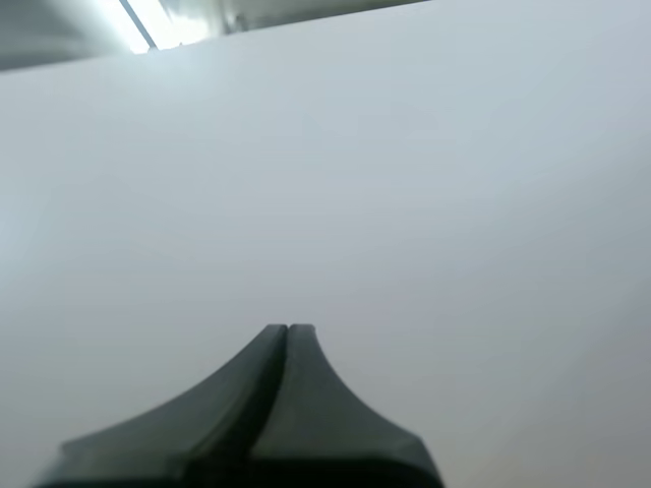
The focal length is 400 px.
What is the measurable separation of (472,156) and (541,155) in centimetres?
8.9

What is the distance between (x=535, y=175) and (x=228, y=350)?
447mm

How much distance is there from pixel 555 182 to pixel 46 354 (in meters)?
0.690

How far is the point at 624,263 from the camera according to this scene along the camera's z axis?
472 mm

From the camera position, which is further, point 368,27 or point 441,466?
point 368,27

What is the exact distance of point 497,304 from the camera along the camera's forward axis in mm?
473

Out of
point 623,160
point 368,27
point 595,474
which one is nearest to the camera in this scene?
point 595,474

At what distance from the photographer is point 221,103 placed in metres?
0.566

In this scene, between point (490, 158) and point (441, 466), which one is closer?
point (441, 466)

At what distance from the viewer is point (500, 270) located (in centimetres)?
48.1

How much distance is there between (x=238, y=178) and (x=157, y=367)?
0.263 m

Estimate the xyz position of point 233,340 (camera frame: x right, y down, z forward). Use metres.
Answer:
(-0.123, 0.120, 0.488)

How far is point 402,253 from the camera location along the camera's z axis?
1.630 feet

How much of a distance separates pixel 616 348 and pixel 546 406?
106mm

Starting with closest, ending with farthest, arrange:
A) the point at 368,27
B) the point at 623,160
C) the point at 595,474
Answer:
the point at 595,474, the point at 623,160, the point at 368,27

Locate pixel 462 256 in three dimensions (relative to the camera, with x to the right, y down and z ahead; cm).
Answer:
(16.0, 1.7, 48.9)

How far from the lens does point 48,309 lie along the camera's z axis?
0.515m

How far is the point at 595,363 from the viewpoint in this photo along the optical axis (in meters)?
0.448

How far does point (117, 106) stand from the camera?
1.897 ft

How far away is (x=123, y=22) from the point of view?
1.110m

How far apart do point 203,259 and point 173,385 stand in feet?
0.523

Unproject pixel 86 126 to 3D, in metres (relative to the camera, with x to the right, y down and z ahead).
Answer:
(-0.360, -0.171, 0.574)
